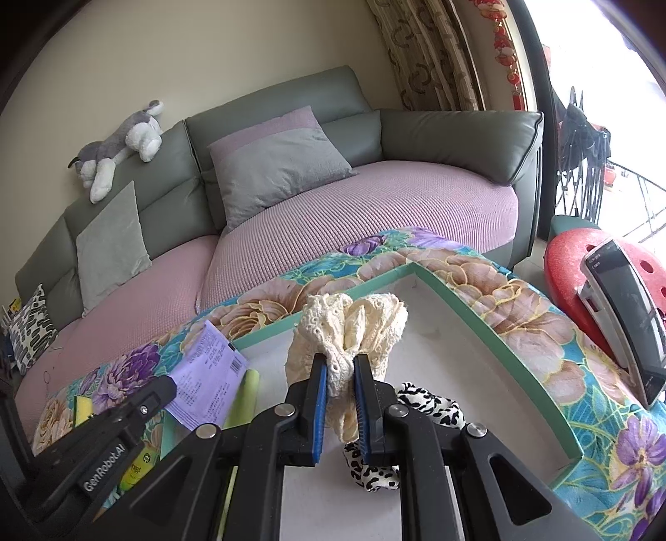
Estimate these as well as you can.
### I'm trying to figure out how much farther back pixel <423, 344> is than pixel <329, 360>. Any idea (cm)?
9.3

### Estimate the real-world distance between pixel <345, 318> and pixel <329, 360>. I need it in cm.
2.5

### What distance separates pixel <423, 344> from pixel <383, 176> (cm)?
55.6

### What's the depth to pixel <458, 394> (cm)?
16.2

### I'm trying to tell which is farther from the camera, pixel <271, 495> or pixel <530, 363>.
pixel <530, 363>

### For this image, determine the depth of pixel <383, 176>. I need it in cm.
62.8

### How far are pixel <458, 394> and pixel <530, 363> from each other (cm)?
6.2

